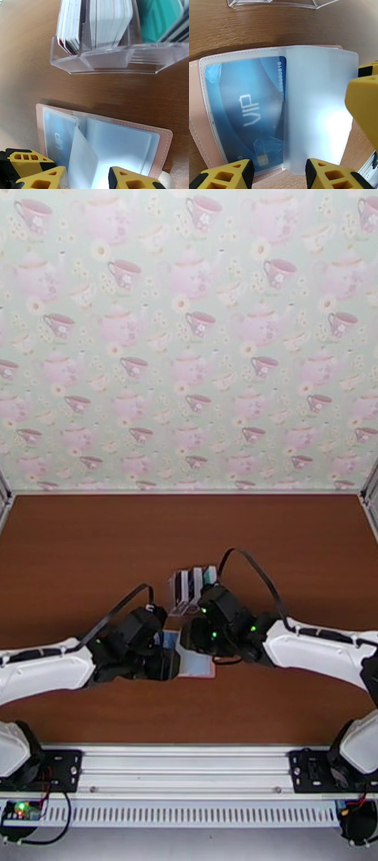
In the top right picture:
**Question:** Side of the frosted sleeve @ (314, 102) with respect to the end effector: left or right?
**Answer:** Easy: right.

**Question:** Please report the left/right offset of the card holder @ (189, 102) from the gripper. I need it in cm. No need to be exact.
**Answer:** 6 centimetres to the left, approximately.

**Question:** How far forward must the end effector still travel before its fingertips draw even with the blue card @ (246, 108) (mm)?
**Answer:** 12 millimetres more.

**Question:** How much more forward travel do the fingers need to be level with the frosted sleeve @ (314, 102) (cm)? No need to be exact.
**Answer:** Still 2 centimetres.

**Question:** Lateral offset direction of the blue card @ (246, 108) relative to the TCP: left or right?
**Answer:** Left for the blue card @ (246, 108).

